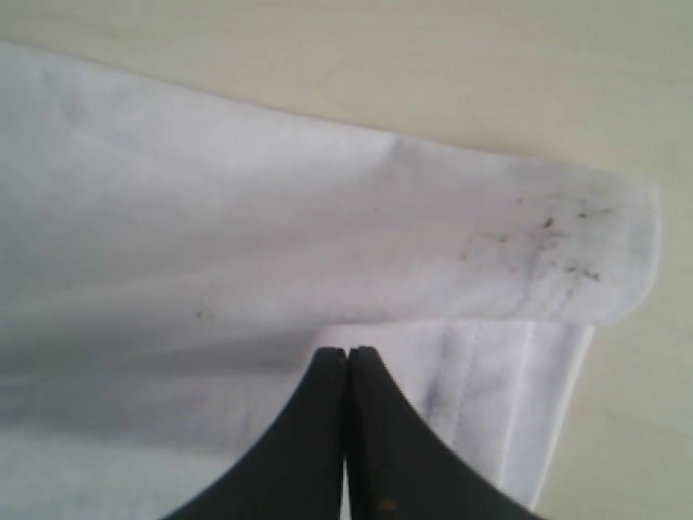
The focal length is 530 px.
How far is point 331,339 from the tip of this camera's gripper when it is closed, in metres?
0.029

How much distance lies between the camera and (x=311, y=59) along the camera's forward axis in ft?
0.477

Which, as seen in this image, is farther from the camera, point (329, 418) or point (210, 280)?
point (210, 280)

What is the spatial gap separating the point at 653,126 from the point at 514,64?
0.037m

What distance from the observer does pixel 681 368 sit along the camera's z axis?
137mm

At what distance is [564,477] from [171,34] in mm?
161

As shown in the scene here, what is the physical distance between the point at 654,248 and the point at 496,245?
0.128 ft

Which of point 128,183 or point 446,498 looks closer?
point 446,498

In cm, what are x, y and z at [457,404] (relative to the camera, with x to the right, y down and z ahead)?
(3.1, 4.5, 14.6)

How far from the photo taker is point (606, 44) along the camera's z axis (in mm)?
135

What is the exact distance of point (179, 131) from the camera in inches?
5.81

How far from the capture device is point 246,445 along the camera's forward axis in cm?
15.2

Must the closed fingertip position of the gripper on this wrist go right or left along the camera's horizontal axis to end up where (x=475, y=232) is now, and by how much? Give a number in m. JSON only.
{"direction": "right", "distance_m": 0.035}

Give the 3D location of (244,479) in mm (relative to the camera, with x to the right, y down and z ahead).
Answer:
(-13, 31, 69)

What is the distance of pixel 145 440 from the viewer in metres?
0.155

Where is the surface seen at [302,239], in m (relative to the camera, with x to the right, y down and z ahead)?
(-0.012, 0.000, 0.147)

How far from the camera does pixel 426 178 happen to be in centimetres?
14.3

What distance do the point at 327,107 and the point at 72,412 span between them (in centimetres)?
11.4

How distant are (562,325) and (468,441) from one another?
4.0cm

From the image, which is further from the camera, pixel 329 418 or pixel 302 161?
pixel 302 161

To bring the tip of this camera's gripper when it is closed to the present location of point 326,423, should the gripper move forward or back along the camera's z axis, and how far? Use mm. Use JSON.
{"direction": "back", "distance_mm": 35}

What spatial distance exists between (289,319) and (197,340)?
1.08 inches

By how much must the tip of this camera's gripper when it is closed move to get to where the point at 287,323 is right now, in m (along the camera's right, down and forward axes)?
(-0.015, -0.009, 0.028)

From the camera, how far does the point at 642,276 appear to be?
0.135 meters

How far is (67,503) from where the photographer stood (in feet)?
0.520
